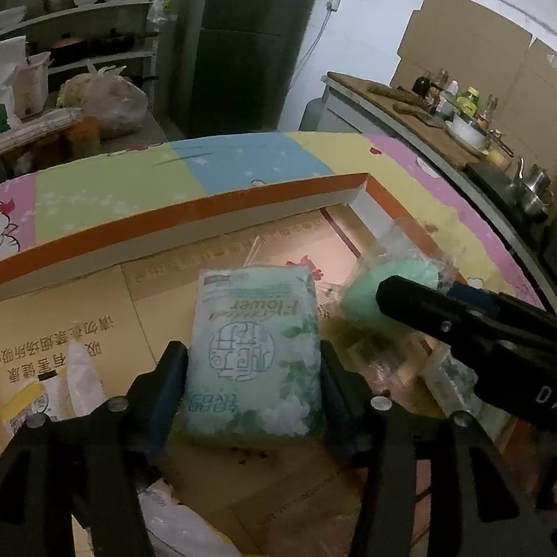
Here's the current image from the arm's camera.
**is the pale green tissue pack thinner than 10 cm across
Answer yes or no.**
yes

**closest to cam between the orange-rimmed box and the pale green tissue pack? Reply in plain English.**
For the orange-rimmed box versus the pale green tissue pack, closer to the camera is the pale green tissue pack.

